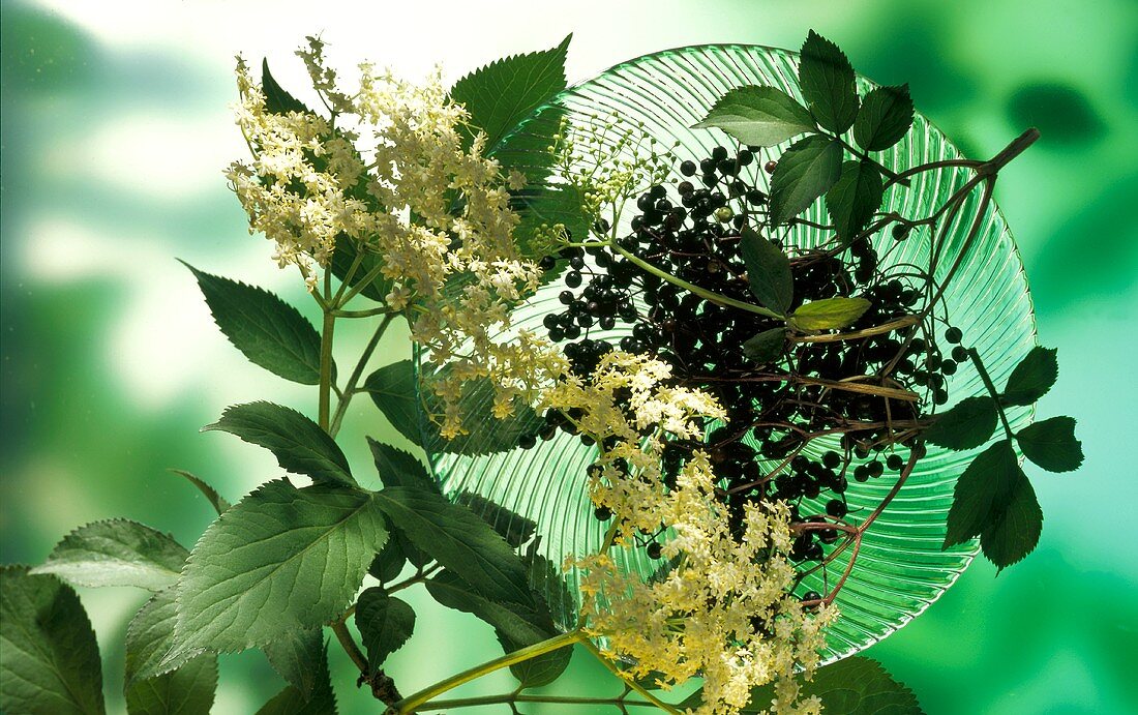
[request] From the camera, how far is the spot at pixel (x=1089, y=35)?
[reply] Around 72.4 centimeters.
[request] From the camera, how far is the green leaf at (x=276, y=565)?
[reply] Around 50.3 centimeters.
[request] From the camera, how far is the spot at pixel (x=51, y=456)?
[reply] Around 63.2 centimeters.
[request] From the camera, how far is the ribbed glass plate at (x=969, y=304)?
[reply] Around 59.9 centimeters.
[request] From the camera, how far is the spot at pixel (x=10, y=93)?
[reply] Around 63.2 centimeters.
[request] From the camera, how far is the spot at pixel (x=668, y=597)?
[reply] Around 47.1 centimeters.
